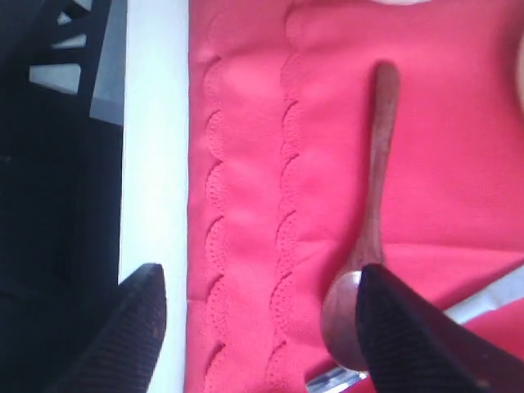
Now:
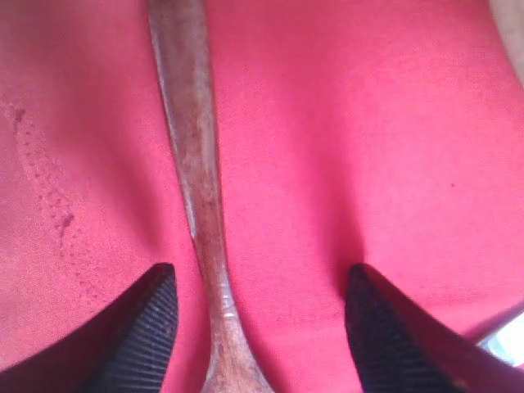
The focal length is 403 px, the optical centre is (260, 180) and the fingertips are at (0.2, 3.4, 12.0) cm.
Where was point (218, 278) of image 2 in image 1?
[377, 195]
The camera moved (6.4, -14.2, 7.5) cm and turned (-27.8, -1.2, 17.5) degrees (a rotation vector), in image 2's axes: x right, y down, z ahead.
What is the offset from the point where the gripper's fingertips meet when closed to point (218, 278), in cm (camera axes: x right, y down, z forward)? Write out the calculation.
In image 1: (377, 195)
Lens distortion: small
With the camera's turn undone = (377, 195) rotated by (27.8, 1.2, -17.5) degrees = (369, -56)
Parallax in y = -56 − 278 = -334 px
Pixels from centre = -56 − 180 = -236 px
Depth = (focal length × move down − pixels from centre × move ahead) ÷ parallax = (403 × (-14.2) − (-236) × 7.5) ÷ (-334) = (-5722.6 − (-1770)) ÷ (-334) = -3952.6 ÷ (-334) = 11.8 cm
Right of the camera = (x − centre x) × depth ÷ focal length = (218 − 260) × 11.8 ÷ 403 = -1.2 cm
Down from the camera = (y − centre y) × depth ÷ focal length = (278 − 180) × 11.8 ÷ 403 = 2.9 cm
From the fingertips = (right, down, depth) − fingertips = (-1.2, 2.9, 11.8) − (0.2, 3.4, 12.0) = (-1.4, -0.5, -0.2) cm
If I closed now, would that point be between the fingertips? yes
